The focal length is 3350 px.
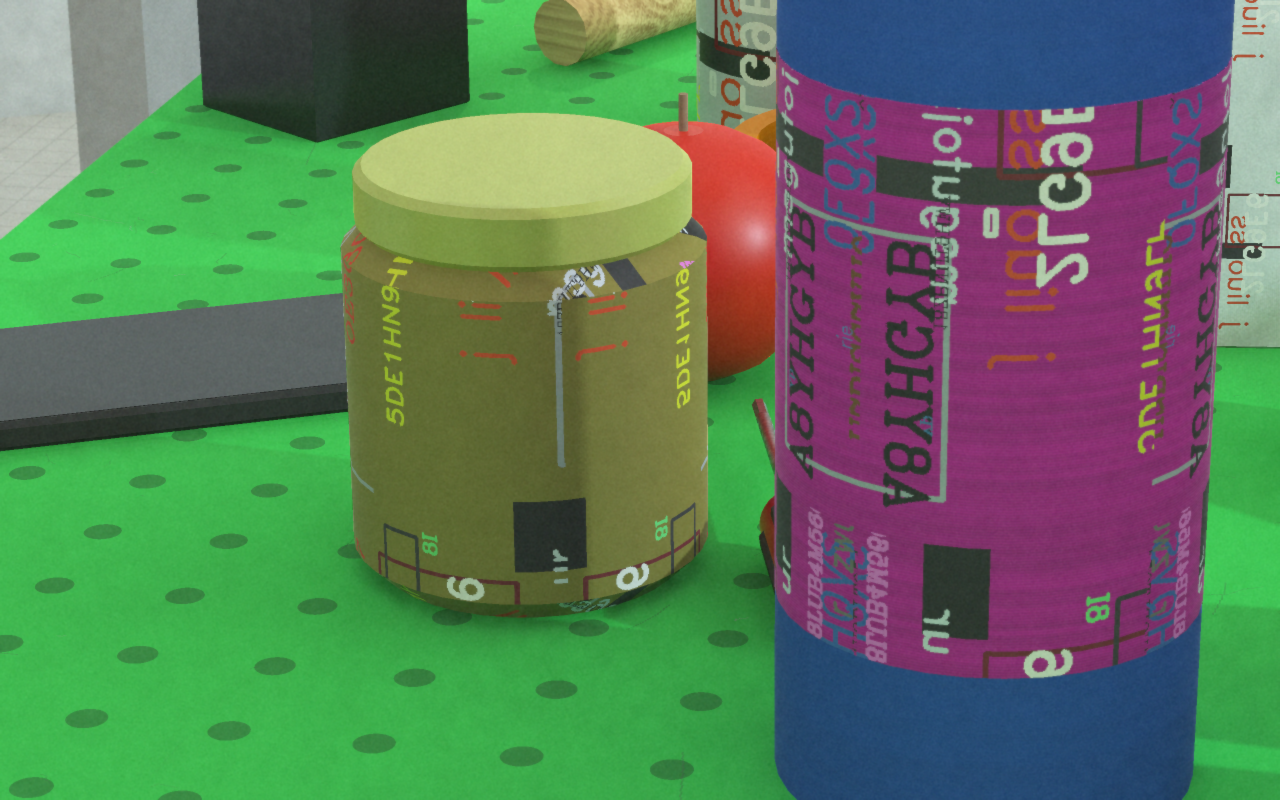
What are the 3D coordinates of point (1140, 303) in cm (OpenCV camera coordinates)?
(9.4, -1.8, 63.2)

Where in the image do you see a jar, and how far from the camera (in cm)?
(526, 363), 74.7 cm

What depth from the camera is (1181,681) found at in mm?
676

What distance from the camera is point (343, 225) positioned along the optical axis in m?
1.05

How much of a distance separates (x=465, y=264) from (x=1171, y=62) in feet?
0.62

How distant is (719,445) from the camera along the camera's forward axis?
2.867 ft

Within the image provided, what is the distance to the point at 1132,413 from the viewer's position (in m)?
0.64

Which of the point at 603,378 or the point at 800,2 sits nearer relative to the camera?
the point at 800,2

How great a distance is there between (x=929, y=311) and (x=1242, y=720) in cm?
14.8

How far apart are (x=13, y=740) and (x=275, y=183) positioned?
39.6 centimetres

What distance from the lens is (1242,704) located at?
731 millimetres

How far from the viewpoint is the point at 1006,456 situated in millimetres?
636

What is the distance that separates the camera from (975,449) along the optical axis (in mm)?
636

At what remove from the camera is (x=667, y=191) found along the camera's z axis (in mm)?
756

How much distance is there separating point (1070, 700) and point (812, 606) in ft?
0.18

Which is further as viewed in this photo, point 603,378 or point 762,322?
point 762,322

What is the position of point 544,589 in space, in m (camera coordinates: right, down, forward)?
(-0.022, 0.043, 0.768)

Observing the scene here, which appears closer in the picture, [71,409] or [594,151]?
[594,151]
